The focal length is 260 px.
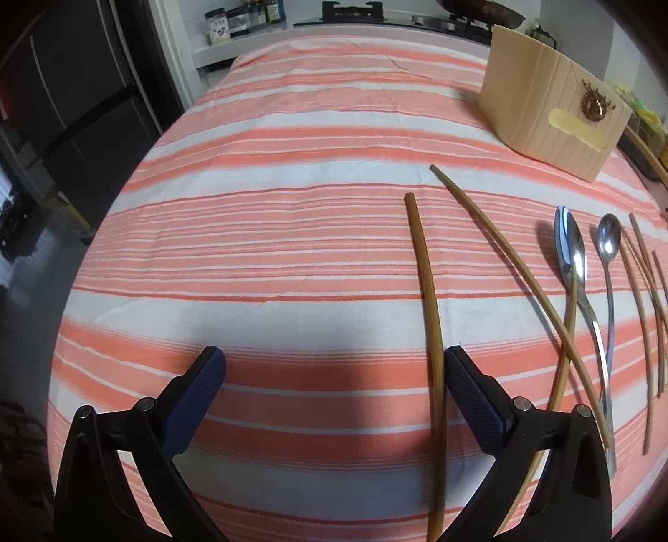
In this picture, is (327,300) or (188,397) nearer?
(188,397)

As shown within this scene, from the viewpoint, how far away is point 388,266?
5.28 inches

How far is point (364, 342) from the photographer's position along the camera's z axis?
0.378 ft

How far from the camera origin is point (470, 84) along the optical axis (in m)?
0.28

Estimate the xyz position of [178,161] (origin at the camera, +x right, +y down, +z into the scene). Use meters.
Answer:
(-0.148, -0.111, 0.200)

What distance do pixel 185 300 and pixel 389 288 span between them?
0.370ft

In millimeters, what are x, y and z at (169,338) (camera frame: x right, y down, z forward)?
(-89, 34, 119)

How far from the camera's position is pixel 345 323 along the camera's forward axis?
0.395ft

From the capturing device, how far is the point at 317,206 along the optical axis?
0.16 metres

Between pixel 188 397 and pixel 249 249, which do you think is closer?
pixel 188 397

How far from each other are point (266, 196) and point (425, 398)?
5.98 inches

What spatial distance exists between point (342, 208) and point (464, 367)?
0.371 ft

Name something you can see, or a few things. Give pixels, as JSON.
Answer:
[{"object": "beige utensil holder", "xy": [547, 121]}, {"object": "large spoon", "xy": [572, 254]}, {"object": "dark cabinet", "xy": [70, 104]}, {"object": "small spoon", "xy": [607, 242]}]

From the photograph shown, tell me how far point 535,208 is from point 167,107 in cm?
78.4

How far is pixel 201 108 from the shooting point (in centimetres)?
27.1

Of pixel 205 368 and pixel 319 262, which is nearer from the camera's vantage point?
pixel 205 368

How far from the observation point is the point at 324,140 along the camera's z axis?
192 mm

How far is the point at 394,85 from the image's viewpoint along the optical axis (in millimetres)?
258
